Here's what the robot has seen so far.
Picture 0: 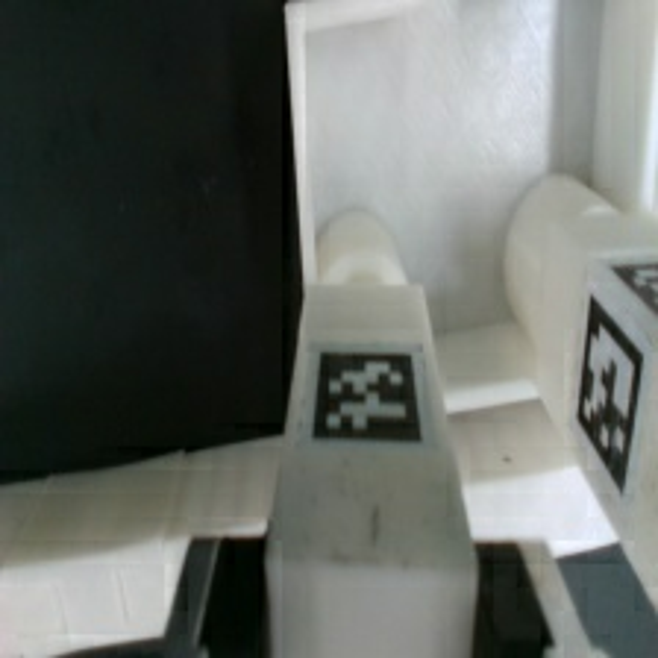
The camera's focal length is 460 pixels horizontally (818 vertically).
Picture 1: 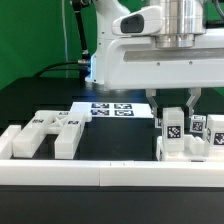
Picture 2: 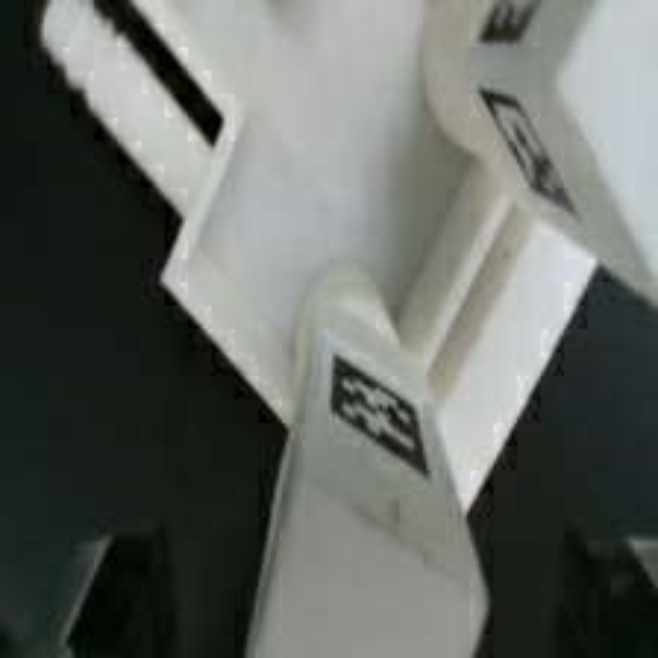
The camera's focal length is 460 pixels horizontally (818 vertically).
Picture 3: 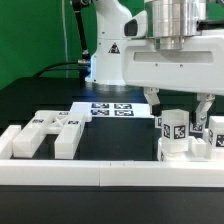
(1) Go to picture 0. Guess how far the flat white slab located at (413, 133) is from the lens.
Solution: About 15.1 cm.
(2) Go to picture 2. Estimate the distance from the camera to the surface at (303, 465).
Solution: About 6.8 cm.
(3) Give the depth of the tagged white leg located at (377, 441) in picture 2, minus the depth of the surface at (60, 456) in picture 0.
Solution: -8.5 cm.
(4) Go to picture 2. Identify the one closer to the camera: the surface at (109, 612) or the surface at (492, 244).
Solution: The surface at (109, 612).
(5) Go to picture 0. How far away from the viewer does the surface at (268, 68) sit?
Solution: About 14.6 cm.
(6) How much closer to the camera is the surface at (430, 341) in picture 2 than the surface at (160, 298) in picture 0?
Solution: 2.2 cm.
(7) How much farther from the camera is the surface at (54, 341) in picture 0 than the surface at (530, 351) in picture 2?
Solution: 2.1 cm.
